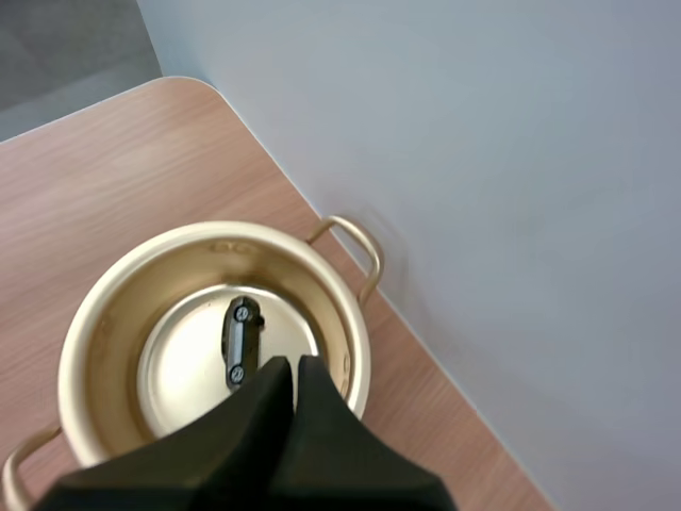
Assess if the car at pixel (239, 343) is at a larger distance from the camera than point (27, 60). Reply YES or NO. NO
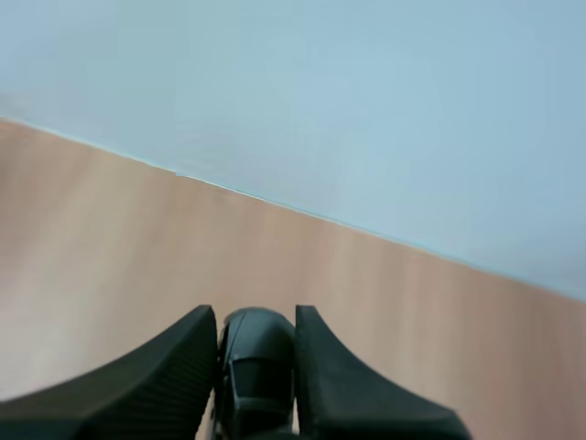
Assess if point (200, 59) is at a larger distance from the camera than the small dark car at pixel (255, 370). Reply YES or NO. YES
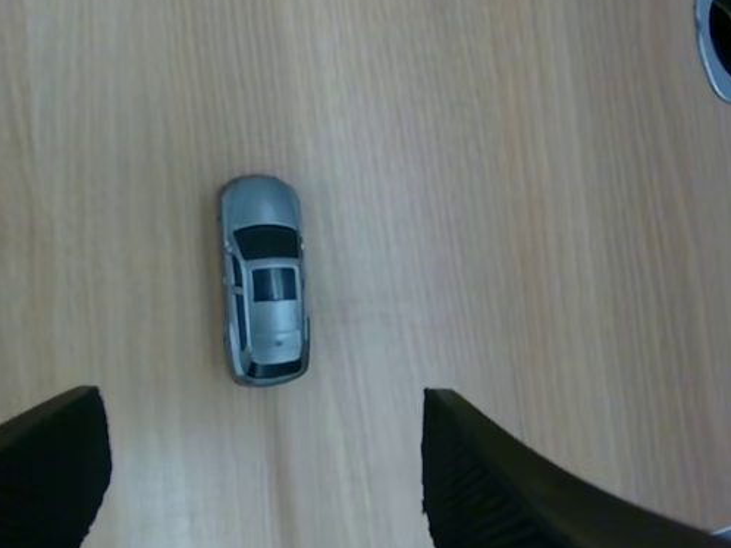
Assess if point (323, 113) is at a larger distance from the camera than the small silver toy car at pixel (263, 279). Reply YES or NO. YES
